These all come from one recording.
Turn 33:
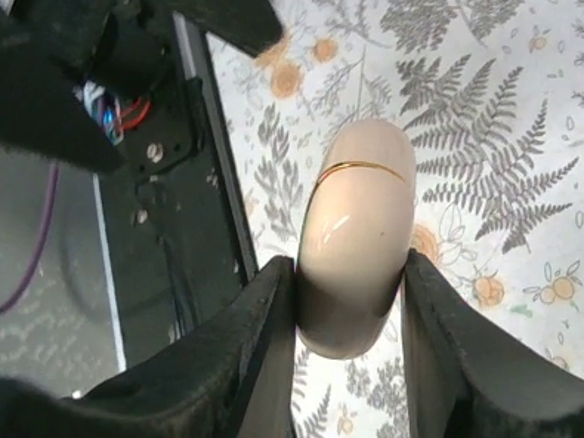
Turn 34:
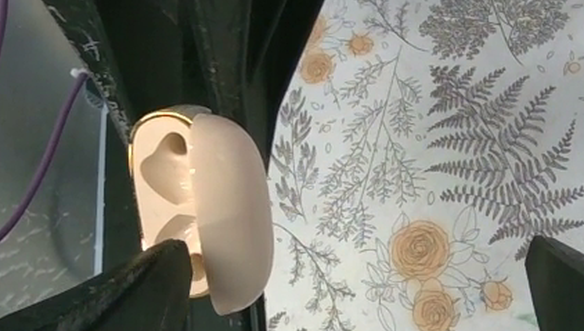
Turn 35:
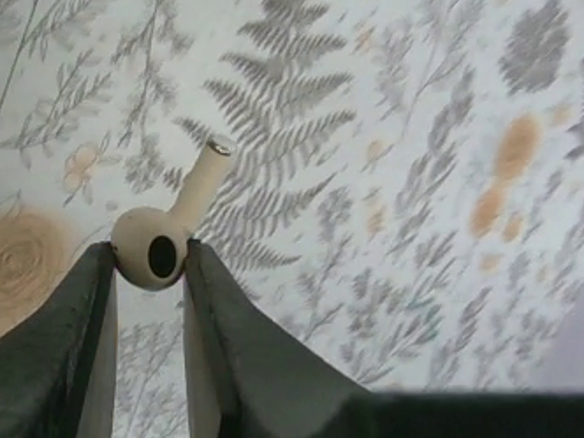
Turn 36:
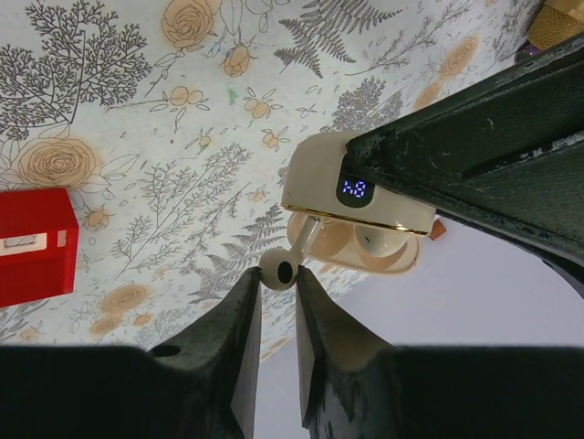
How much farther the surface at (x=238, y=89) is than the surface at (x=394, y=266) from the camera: 9.1 cm.
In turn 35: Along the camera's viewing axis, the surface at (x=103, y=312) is 11.4 cm out.
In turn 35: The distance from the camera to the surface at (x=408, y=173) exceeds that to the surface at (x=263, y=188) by 7.0 cm.
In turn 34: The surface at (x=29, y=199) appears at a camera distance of 54.2 cm.
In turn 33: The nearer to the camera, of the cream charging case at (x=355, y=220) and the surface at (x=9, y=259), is the cream charging case at (x=355, y=220).
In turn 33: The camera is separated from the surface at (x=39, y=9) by 44.9 cm.
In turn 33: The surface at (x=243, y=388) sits 8.0 cm from the camera.
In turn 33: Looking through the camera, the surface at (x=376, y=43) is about 45.9 cm away.
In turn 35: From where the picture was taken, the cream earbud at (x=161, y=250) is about 13.7 cm away.
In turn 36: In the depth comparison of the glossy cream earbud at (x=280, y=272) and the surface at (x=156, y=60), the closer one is the glossy cream earbud at (x=280, y=272).
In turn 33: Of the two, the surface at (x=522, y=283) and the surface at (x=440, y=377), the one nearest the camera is the surface at (x=440, y=377).
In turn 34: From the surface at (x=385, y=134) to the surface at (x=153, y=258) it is 31.3 cm.
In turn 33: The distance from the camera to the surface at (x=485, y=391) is 6.9 cm.
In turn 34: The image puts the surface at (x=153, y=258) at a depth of 13.0 cm.
